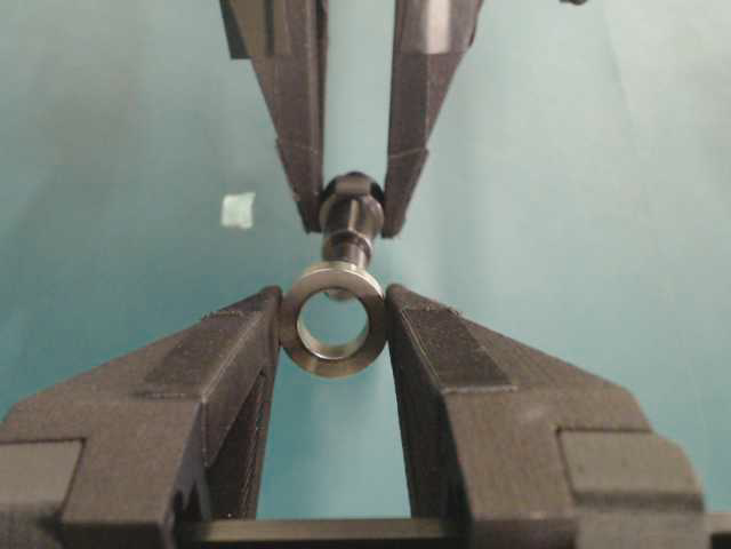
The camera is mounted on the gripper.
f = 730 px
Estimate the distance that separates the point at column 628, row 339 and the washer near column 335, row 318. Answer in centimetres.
12.3 cm
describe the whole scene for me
Two pairs of dark gripper fingers face each other over a teal surface. The near pair holds a shiny metal ring, and the far pair holds a stepped cylindrical metal part behind it. A small pale square patch sits on the surface to the left.
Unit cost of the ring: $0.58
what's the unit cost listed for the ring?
$0.58
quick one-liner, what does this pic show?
Two dark grippers over a teal surface, one holding a metal ring and the other a cylindrical metal part.
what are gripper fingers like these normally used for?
They're used to grasp and hold parts so they can be moved or assembled.
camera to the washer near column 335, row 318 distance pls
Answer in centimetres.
28.5 cm
